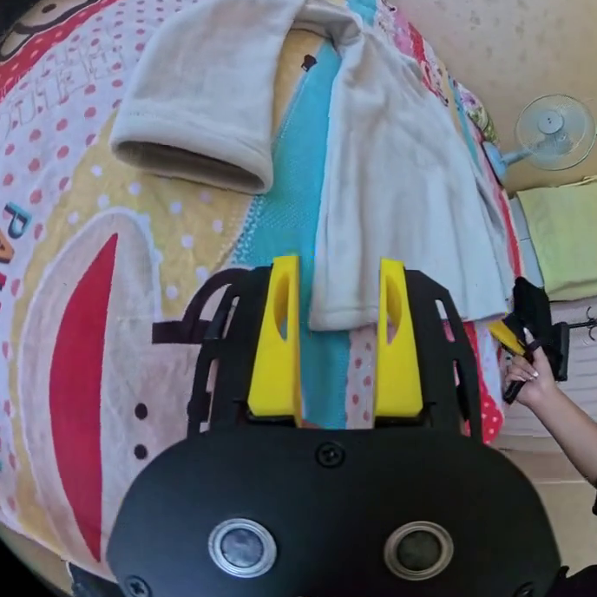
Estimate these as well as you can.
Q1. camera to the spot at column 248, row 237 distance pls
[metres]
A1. It's about 0.148 metres away.

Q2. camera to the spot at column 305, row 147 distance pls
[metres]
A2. It's about 0.181 metres away.

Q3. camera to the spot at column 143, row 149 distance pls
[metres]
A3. It's about 0.109 metres away.

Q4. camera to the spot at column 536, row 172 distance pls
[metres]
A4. It's about 1.059 metres away.

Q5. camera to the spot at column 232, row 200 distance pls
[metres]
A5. It's about 0.144 metres away.

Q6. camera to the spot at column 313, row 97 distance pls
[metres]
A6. It's about 0.194 metres away.

